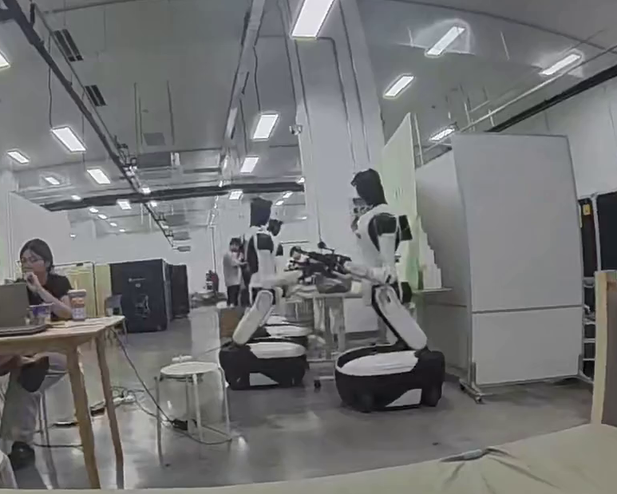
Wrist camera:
<question>Is point column 211, row 478 nearer the camera than point column 156, row 79 is?</question>
<answer>yes</answer>
<question>Is point column 107, row 23 nearer the camera than point column 16, row 323 is?</question>
<answer>no</answer>
<question>Is point column 39, row 279 nearer the camera than point column 462, row 351 is?</question>
<answer>yes</answer>
<question>5m: is point column 160, row 240 farther than that from the camera?</question>
<answer>yes</answer>
